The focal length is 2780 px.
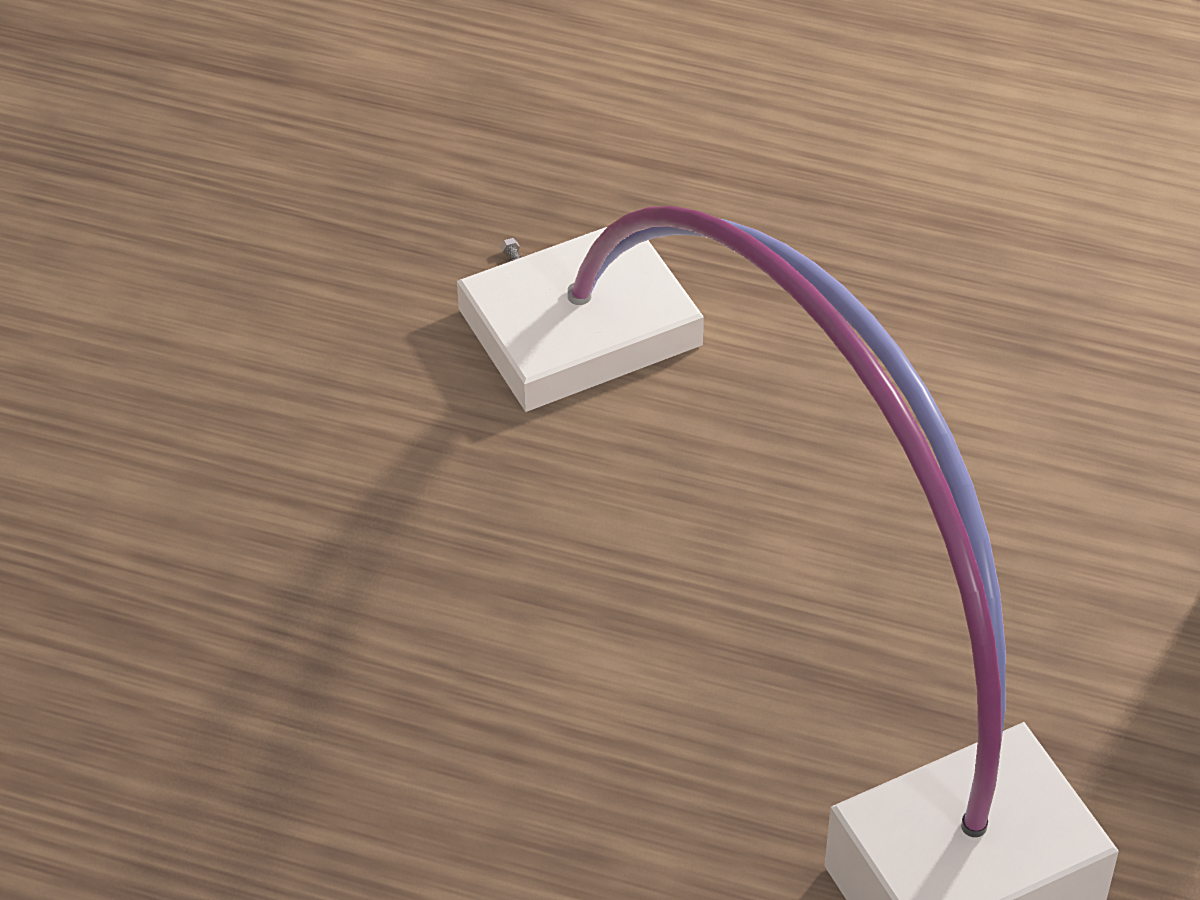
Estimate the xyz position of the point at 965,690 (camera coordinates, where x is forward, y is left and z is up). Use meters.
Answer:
(1.416, -0.186, -0.123)

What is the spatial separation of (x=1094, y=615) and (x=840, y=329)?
0.294 metres

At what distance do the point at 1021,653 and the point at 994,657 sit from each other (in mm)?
226

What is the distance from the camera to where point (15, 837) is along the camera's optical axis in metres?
1.362

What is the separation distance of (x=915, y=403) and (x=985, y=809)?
195mm

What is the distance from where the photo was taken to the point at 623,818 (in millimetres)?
1367

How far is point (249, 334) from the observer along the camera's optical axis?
5.184 ft

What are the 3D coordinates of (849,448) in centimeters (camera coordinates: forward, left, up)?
(152.2, -13.7, 0.1)

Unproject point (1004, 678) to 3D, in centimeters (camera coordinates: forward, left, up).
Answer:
(123.1, -17.9, -10.1)

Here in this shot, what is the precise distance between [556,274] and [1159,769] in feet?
1.445

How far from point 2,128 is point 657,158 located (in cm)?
40.0

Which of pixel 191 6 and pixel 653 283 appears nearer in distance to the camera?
pixel 653 283

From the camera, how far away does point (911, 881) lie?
4.192 feet

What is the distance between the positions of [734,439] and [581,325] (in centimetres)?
10.7

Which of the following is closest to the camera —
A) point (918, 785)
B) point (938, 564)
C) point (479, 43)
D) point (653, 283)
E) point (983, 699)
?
point (983, 699)

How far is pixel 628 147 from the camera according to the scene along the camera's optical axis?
1.679 metres

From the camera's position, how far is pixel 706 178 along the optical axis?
1661 mm

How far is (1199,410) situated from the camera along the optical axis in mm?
1538

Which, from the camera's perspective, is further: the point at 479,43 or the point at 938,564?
the point at 479,43

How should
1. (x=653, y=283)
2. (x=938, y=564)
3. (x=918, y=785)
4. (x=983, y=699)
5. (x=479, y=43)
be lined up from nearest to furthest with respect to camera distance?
(x=983, y=699), (x=918, y=785), (x=938, y=564), (x=653, y=283), (x=479, y=43)

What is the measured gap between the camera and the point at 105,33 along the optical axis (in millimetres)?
1749

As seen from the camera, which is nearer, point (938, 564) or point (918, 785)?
point (918, 785)

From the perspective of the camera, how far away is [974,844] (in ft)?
4.234
